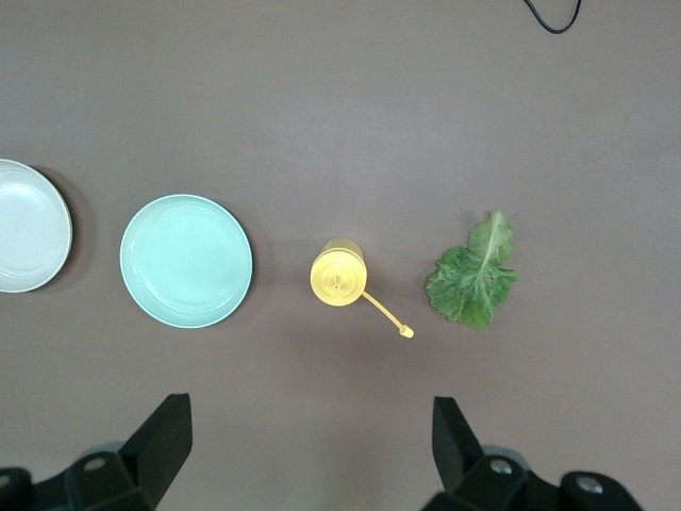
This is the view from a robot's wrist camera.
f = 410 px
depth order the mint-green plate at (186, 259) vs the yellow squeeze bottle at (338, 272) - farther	The mint-green plate.
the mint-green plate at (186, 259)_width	19.9 centimetres.
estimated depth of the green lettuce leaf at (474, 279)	58.9 centimetres.
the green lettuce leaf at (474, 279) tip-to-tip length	16.4 centimetres.
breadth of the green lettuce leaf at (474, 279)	10.6 centimetres.
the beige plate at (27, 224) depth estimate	61.6 centimetres.
